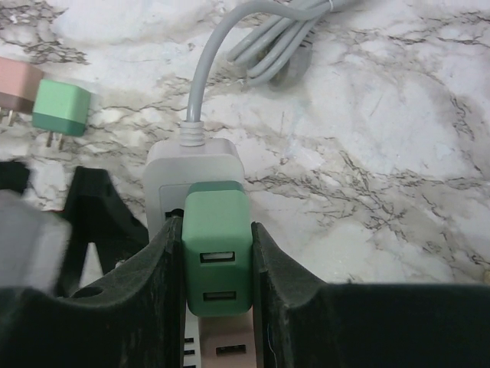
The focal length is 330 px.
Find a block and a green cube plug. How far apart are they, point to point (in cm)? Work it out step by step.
Block: pixel (12, 78), depth ~ 30.4 cm
Green cube plug: pixel (60, 111), depth ~ 29.9 cm
Offset in the image plane ~ 5.7 cm
Depth offset = 30.4 - 29.9 = 0.5 cm
Distance = sqrt(offset in the image plane**2 + depth offset**2) = sqrt(5.7**2 + 0.5**2) = 5.7 cm
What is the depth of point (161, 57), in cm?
31.3
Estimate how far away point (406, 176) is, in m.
0.292
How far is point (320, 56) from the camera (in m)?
0.296
